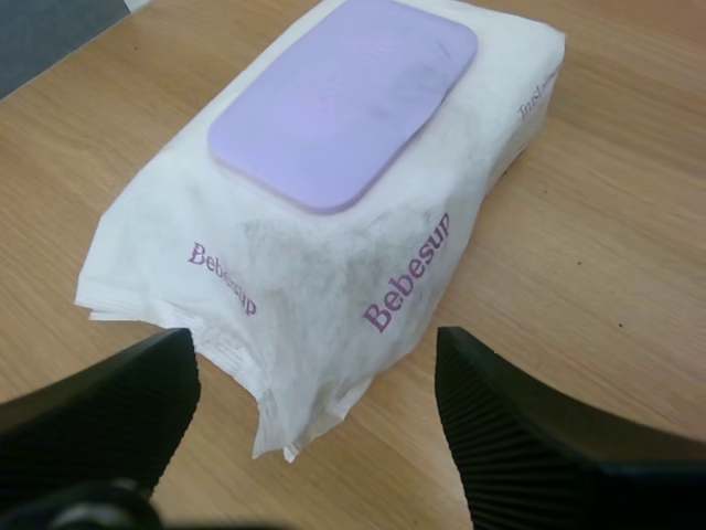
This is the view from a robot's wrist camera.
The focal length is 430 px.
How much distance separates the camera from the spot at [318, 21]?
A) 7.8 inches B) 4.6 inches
A
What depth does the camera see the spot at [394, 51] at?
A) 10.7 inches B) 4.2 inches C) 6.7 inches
C
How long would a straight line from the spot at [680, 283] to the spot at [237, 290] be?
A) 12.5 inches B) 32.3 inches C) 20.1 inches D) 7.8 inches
D
